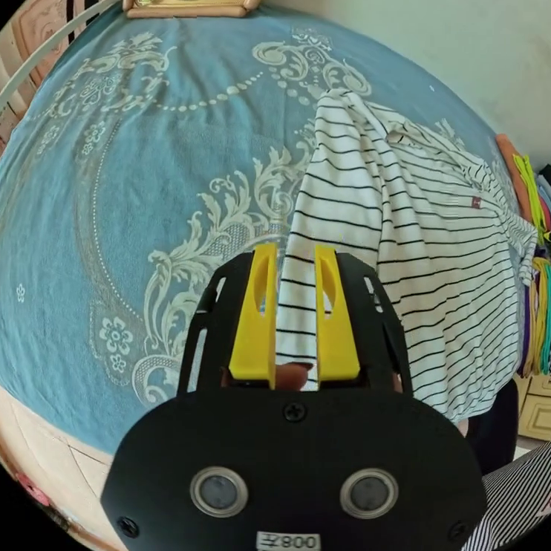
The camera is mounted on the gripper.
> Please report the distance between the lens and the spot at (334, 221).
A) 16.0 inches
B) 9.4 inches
B) 9.4 inches
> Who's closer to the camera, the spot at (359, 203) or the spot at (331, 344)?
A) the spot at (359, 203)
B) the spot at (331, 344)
B) the spot at (331, 344)
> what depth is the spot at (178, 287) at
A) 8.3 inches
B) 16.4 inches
A) 8.3 inches
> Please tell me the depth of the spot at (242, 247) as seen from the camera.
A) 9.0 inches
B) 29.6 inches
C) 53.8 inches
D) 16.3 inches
A) 9.0 inches
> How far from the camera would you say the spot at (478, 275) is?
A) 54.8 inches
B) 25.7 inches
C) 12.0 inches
C) 12.0 inches
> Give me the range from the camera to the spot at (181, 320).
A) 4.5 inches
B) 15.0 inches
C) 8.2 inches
C) 8.2 inches
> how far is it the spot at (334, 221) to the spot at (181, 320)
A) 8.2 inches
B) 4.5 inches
A) 8.2 inches
